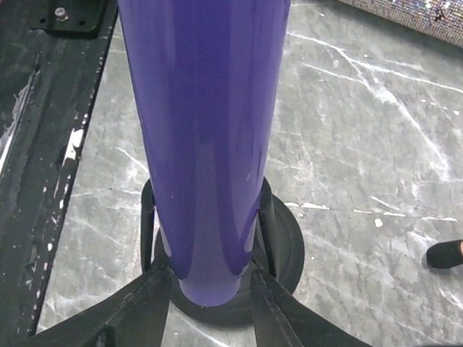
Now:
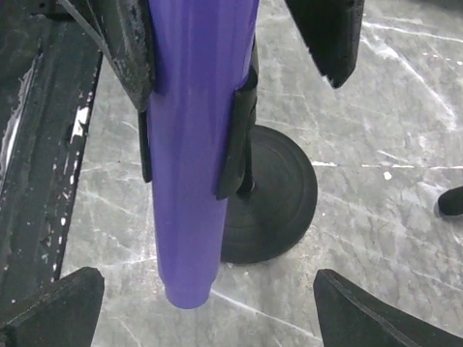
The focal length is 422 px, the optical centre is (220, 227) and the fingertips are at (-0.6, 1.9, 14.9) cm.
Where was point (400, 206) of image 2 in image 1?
[389, 255]
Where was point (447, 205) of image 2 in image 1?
[435, 259]
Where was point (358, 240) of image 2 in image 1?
[345, 287]
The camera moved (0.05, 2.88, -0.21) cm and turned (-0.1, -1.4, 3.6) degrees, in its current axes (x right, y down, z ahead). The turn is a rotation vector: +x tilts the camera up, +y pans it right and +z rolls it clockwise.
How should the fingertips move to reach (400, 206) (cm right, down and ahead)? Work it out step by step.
Match in image 1: (389, 255)
Lens distortion: small
Without the rotation = (389, 255) rotated by (0.1, 1.4, -3.6) degrees = (402, 243)
Shift in y = 243 - 206 = 37 px
Pixels from centre = 243 - 227 = 16 px
Depth = (focal length * move down - pixels from centre * move ahead) / shift = (422 * 2.88 - 16 * (-0.21)) / 37 = (1215.36 - (-3.36)) / 37 = 1218.72 / 37 = 32.9 cm
Right of the camera = (x - centre x) * depth / focal length = (400 - 220) * 32.9 / 422 = 14.0 cm
Down from the camera = (y - centre y) * depth / focal length = (206 - 227) * 32.9 / 422 = -1.6 cm
From the fingertips = (right, down, depth) - fingertips = (14.0, -1.6, 32.9) - (-0.6, 1.9, 14.9) = (14.6, -3.5, 18.0) cm
If I closed now, would that point be between the fingertips? no
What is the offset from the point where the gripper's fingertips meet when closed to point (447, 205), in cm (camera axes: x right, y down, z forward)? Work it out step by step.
Match in image 1: (435, 259)
Lens distortion: small
Without the rotation = (435, 259) rotated by (0.1, 1.4, -3.6) degrees = (450, 245)
Shift in y = 245 - 205 = 40 px
Pixels from centre = 245 - 227 = 18 px
Depth = (focal length * move down - pixels from centre * move ahead) / shift = (422 * 2.88 - 18 * (-0.21)) / 40 = (1215.36 - (-3.78)) / 40 = 1219.14 / 40 = 30.5 cm
Right of the camera = (x - centre x) * depth / focal length = (447 - 220) * 30.5 / 422 = 16.4 cm
Down from the camera = (y - centre y) * depth / focal length = (205 - 227) * 30.5 / 422 = -1.6 cm
From the fingertips = (right, down, depth) - fingertips = (16.4, -1.6, 30.5) - (-0.6, 1.9, 14.9) = (17.0, -3.5, 15.6) cm
If I closed now, would that point be between the fingertips? no
